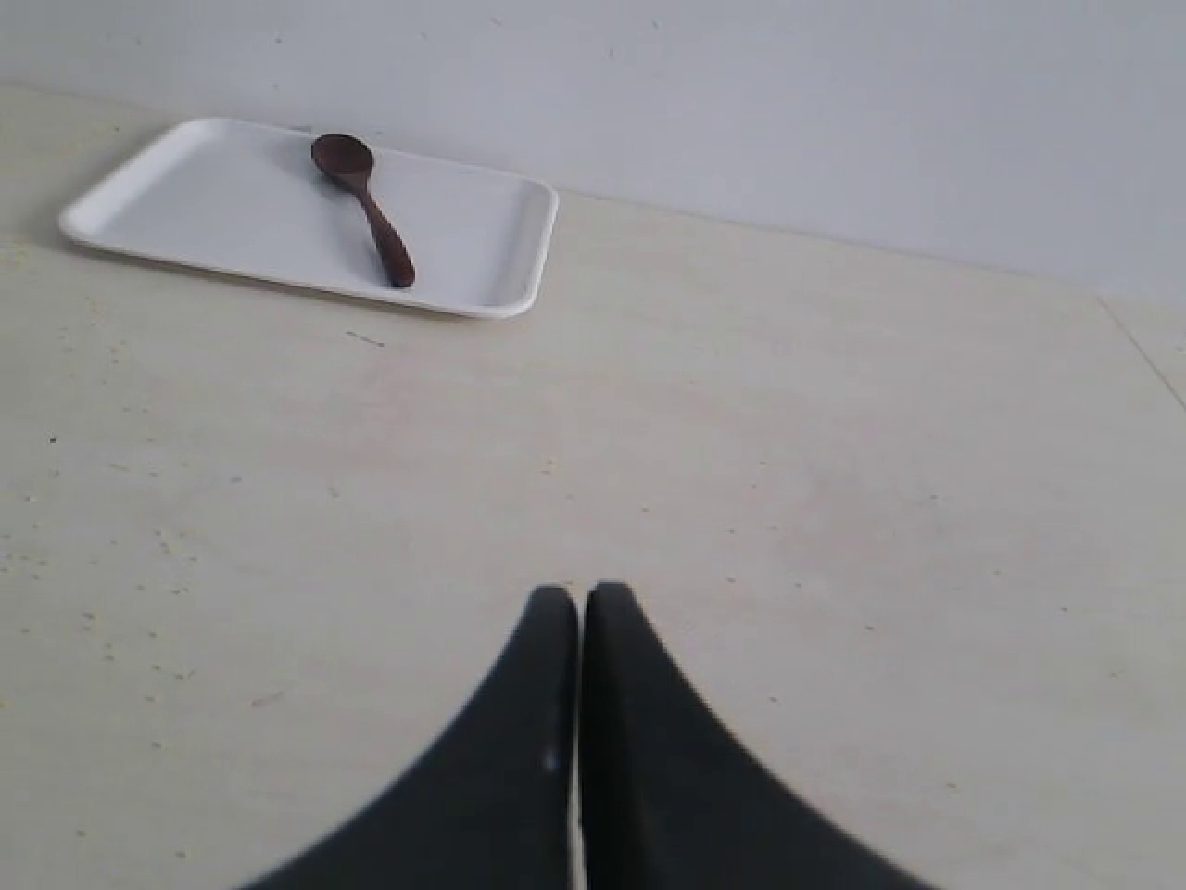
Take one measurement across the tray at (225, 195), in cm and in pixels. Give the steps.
True size ~ 26.1 cm
Opposite edges: (111, 174), (545, 255)
Apparent size = sqrt((545 - 111)**2 + (255 - 174)**2) = 441 px
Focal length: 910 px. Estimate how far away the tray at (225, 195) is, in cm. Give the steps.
Distance from the camera = focal length * true size / apparent size = 910 * 26.1 / 441 = 53.9 cm
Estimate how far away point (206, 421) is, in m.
0.402
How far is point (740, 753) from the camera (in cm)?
7.9
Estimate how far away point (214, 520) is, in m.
0.358
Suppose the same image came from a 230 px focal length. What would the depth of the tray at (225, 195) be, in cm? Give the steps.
Distance from the camera = focal length * true size / apparent size = 230 * 26.1 / 441 = 13.6 cm
